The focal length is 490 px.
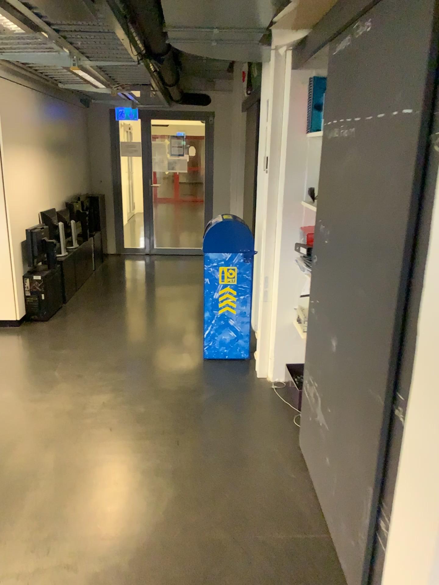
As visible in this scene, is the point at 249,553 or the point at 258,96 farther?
the point at 258,96

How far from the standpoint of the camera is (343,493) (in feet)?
5.99

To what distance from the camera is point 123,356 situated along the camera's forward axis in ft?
12.3

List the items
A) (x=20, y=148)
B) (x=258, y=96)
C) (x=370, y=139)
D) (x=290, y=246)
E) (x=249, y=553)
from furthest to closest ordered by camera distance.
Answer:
1. (x=20, y=148)
2. (x=258, y=96)
3. (x=290, y=246)
4. (x=249, y=553)
5. (x=370, y=139)

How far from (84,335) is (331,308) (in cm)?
264

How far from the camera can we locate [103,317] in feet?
14.9

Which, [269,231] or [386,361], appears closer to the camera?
[386,361]

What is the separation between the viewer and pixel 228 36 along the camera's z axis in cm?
272

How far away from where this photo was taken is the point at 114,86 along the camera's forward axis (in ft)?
14.6

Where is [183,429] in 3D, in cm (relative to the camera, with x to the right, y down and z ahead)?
(-20, 82, 279)

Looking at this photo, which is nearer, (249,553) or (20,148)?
(249,553)

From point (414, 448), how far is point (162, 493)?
1.47 meters

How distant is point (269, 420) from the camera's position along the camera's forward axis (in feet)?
9.52

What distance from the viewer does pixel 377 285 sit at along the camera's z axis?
152 centimetres

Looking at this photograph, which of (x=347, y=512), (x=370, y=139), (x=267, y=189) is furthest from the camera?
(x=267, y=189)

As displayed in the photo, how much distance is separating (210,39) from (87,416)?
231cm

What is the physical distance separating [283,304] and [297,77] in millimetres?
1414

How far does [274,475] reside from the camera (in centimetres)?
240

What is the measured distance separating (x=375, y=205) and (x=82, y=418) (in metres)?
2.12

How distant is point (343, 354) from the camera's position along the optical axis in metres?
1.85

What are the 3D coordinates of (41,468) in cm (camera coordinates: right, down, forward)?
(-88, 90, 241)

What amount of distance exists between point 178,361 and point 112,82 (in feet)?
8.10

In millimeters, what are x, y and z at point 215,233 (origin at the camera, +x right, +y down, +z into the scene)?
(-26, -382, 3496)
